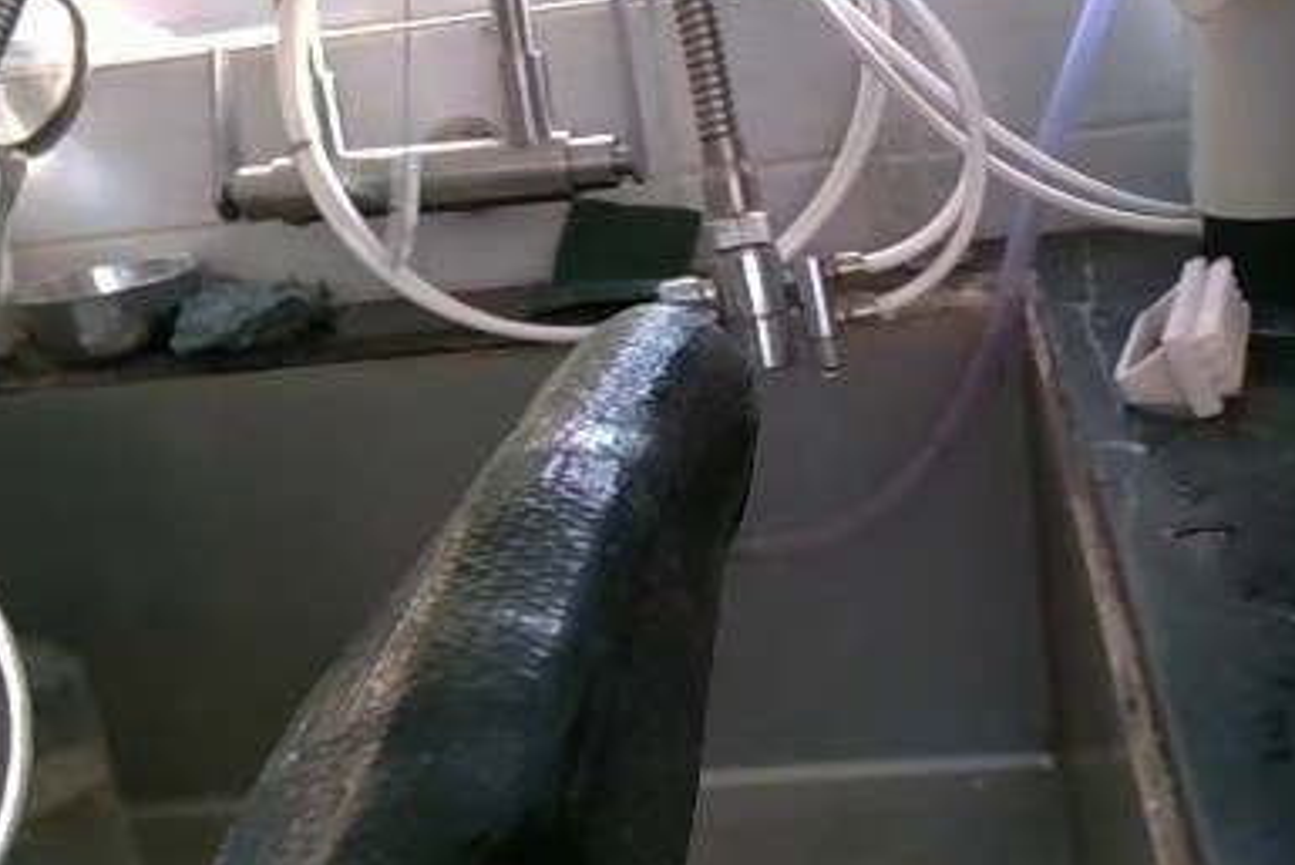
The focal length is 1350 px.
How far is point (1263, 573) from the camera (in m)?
0.275
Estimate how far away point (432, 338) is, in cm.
56.5
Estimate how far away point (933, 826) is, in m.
0.551
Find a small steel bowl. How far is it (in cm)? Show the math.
Location: (95, 314)
Edges: (32, 336), (195, 282)
Apparent size = √((195 - 32)² + (336 - 282)²) = 172 px
Real size ≈ 7.4 cm
Depth = focal length · real size / apparent size = 1350 · 7.4 / 172 = 58.1 cm
